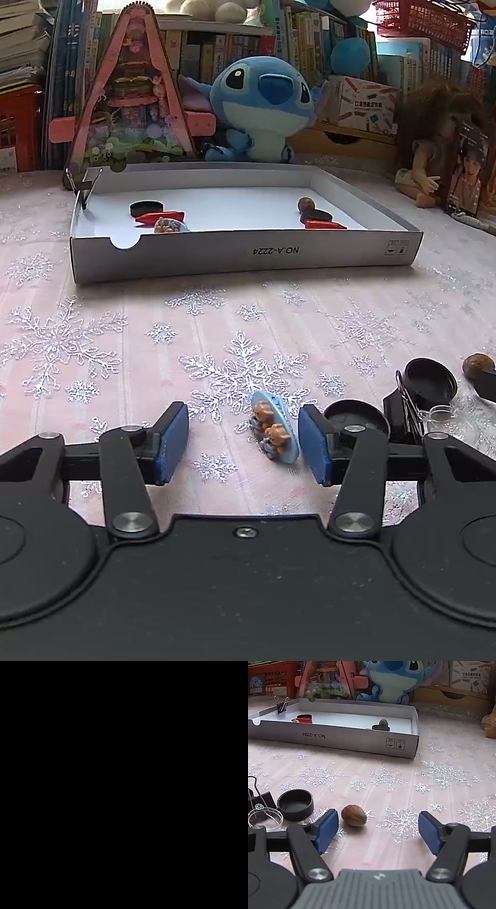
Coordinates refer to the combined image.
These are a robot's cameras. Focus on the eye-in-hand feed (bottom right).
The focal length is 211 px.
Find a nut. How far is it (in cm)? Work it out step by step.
Position in the image: (354, 815)
Endpoints: (353, 804), (353, 827)
Span in pixels = 827 - 804 = 23 px
Physical span ≈ 2.0 cm
Distance from the camera = focal length · physical span / span in pixels = 211 · 2.0 / 23 = 18.3 cm
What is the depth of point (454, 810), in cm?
20.2
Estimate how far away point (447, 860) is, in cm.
6.3
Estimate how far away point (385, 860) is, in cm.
14.4
